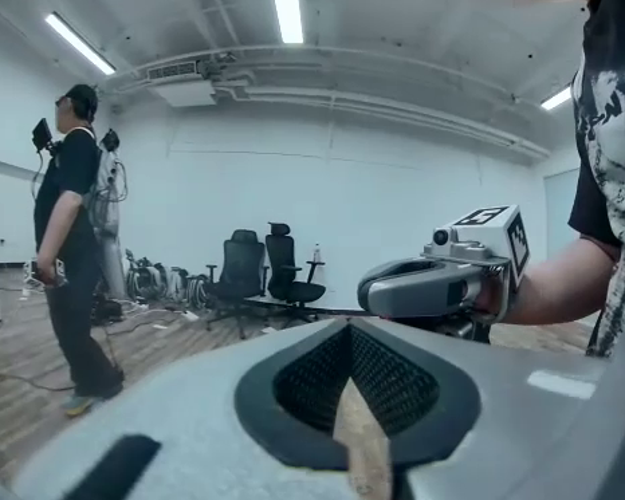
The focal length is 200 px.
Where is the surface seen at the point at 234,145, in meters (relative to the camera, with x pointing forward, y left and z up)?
(2.726, 1.209, 1.512)

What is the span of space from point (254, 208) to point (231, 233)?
0.473 meters

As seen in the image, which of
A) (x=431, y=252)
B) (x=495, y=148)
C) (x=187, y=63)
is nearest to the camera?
(x=431, y=252)

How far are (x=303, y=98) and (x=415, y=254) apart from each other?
8.392ft

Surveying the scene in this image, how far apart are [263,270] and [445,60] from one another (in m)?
3.801

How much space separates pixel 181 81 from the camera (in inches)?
78.97

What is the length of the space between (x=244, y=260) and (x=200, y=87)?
2430 millimetres

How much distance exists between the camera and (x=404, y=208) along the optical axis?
2.550 metres

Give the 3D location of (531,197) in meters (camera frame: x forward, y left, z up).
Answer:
(2.276, -3.856, 0.812)

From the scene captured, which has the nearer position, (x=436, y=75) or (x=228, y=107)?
(x=436, y=75)

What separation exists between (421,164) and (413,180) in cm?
30.1

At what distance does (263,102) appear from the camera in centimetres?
266.4

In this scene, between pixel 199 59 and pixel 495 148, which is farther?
pixel 495 148

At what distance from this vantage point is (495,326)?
6.728 feet

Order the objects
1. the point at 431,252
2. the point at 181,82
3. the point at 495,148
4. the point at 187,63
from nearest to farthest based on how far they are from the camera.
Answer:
1. the point at 431,252
2. the point at 187,63
3. the point at 181,82
4. the point at 495,148

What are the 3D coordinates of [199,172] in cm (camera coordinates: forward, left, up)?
(278.1, 174.0, 111.7)

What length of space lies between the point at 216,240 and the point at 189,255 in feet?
1.613

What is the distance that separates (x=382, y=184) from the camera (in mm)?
2565

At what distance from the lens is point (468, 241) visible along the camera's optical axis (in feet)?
0.567

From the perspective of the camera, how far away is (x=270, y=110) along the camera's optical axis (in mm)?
2663

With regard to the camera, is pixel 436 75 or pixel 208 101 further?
pixel 208 101

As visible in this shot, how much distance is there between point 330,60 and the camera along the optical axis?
196.4 centimetres

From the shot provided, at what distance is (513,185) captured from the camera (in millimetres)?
2320
